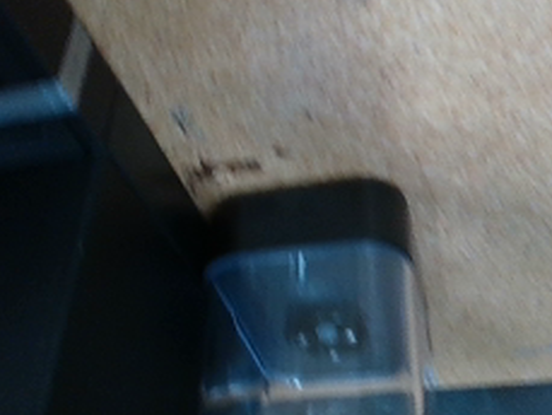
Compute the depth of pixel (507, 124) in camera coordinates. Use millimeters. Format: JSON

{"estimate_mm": 246}

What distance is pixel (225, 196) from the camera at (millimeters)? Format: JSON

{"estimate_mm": 282}

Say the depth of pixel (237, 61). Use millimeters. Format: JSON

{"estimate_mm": 226}

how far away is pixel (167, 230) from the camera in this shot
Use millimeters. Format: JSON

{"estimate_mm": 252}

